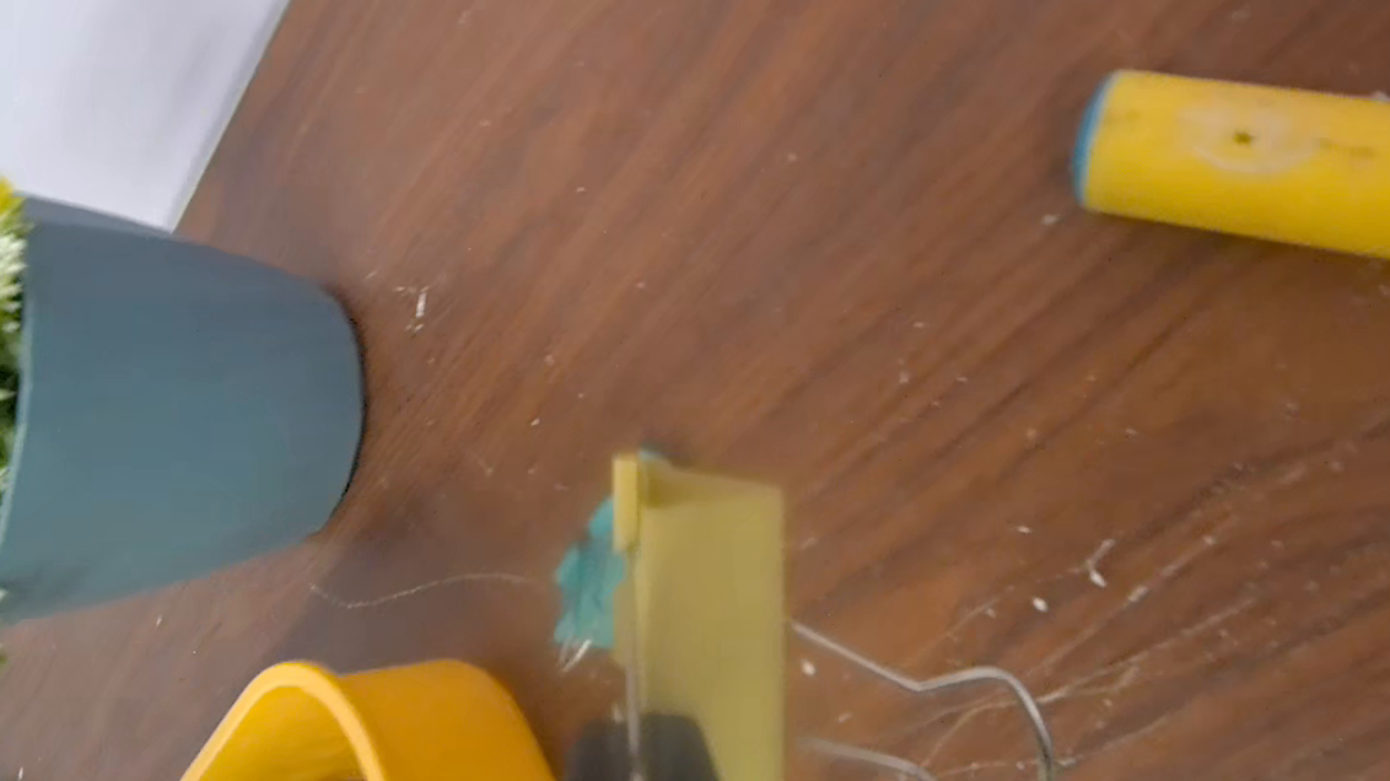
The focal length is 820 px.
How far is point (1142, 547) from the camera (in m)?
0.16
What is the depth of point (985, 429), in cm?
18.4
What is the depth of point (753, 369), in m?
0.22
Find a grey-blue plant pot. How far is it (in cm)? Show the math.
Position in the image: (190, 394)
Edges: (17, 409), (357, 447)
Apparent size = √((357 − 17)² + (447 − 409)²) = 342 px
Physical size ≈ 11.9 cm
Distance = focal length × physical size ÷ apparent size = 820 × 11.9 ÷ 342 = 28.5 cm
